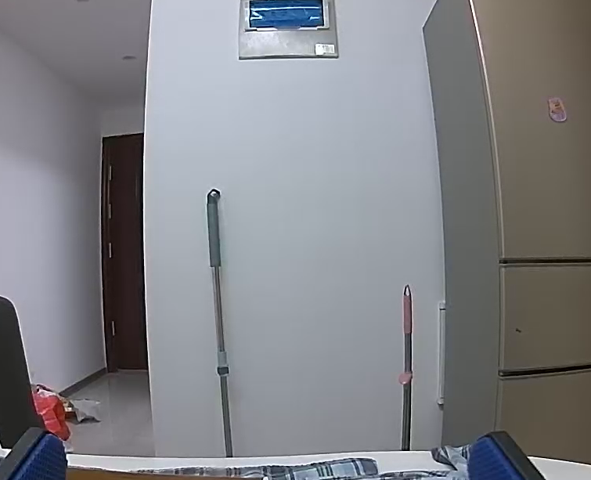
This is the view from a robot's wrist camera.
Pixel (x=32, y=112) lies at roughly 2.91 metres from the camera.
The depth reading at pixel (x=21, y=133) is 2.76 metres.
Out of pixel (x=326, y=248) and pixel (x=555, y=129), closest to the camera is pixel (x=555, y=129).
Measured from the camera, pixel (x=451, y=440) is 1.32 metres away.
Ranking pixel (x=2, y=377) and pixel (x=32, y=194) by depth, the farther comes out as pixel (x=32, y=194).
